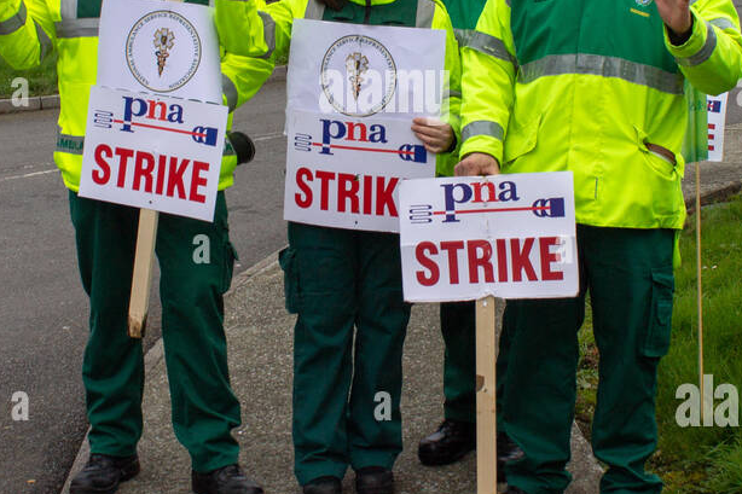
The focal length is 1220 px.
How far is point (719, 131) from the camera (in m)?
5.594
